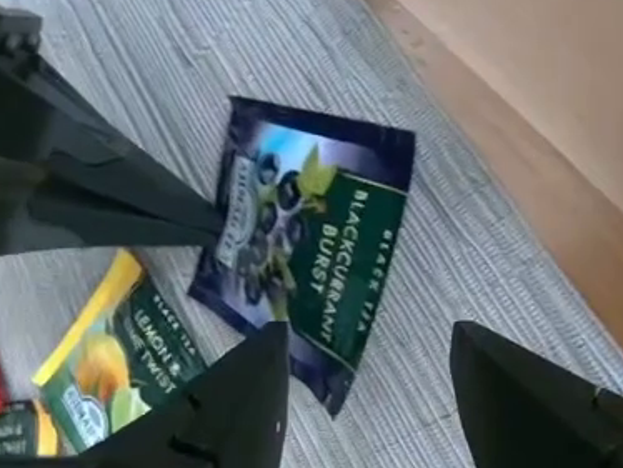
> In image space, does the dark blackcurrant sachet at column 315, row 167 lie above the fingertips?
Yes.
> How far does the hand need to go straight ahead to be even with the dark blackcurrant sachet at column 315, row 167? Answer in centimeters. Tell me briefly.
Approximately 5cm.
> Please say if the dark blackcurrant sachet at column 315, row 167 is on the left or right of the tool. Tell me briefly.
Should be left.
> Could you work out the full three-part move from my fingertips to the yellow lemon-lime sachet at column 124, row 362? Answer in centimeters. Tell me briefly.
8cm to the left, 5cm down and 7cm forward in the hand's frame.
